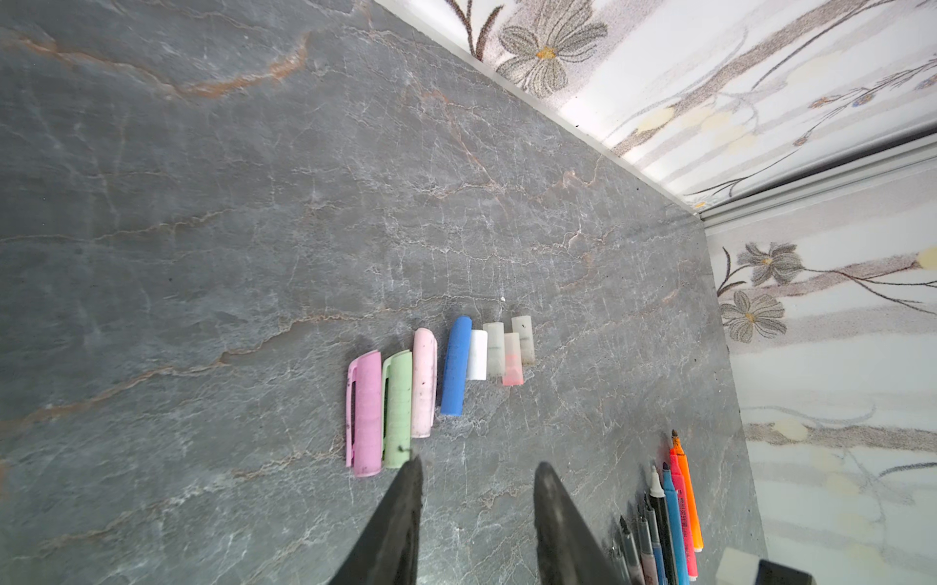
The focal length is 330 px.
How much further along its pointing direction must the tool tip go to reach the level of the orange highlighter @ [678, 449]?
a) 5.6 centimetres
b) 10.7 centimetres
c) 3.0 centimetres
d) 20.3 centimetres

d

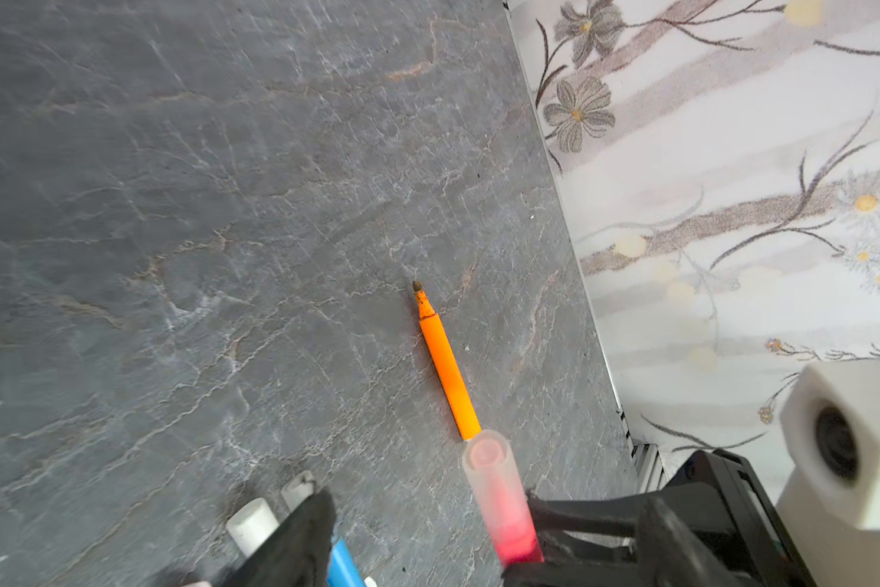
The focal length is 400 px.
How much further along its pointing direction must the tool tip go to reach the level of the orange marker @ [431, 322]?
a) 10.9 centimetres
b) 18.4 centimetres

b

